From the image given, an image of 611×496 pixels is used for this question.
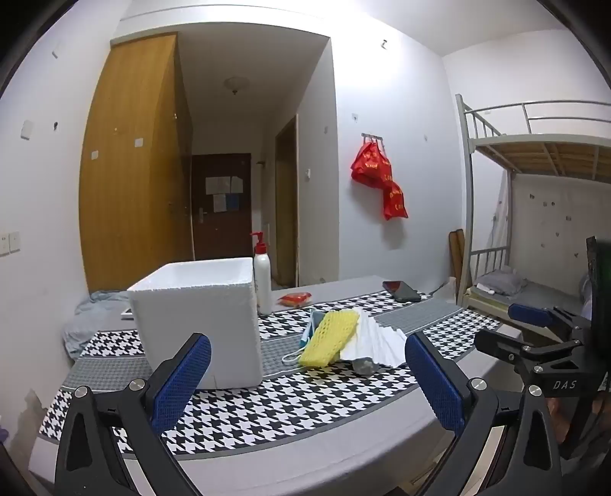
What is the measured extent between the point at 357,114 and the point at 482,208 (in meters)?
1.606

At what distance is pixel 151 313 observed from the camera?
0.248 metres

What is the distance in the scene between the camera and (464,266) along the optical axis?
4.367 feet

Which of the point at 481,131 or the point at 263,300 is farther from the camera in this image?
the point at 481,131

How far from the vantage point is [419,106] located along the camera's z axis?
168.0cm

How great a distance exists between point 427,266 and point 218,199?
329.9cm

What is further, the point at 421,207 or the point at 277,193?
the point at 277,193

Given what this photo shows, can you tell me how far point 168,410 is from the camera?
0.209 ft

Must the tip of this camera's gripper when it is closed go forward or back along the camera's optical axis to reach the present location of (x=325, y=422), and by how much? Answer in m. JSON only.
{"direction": "forward", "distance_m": 0.110}

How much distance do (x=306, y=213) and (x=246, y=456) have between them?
2056mm

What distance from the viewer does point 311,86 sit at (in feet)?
5.651

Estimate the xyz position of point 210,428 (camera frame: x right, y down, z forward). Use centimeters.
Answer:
(-11.9, 20.0, 22.0)

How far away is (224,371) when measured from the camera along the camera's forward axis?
0.287 metres

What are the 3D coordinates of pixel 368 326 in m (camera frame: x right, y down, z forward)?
(0.107, 0.106, 0.394)

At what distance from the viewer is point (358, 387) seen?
302mm

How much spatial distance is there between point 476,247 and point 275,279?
103.96 inches

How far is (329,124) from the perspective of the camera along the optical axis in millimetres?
1550

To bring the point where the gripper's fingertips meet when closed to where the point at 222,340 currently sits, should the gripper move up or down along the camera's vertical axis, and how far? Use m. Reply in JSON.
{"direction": "down", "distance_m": 0.062}

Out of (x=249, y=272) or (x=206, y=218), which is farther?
(x=206, y=218)

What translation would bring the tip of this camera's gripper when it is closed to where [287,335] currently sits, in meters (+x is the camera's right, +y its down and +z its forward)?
(-0.040, 0.107, 0.330)

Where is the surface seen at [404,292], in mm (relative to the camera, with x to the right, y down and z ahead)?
(287, 78, 654)

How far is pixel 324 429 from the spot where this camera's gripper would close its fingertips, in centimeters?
18.9

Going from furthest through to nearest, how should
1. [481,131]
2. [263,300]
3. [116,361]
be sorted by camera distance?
[481,131], [263,300], [116,361]

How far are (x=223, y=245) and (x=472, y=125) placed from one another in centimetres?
397.6

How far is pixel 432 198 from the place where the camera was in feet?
6.322

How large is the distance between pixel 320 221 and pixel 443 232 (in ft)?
4.223

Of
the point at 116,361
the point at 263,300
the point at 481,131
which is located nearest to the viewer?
the point at 116,361
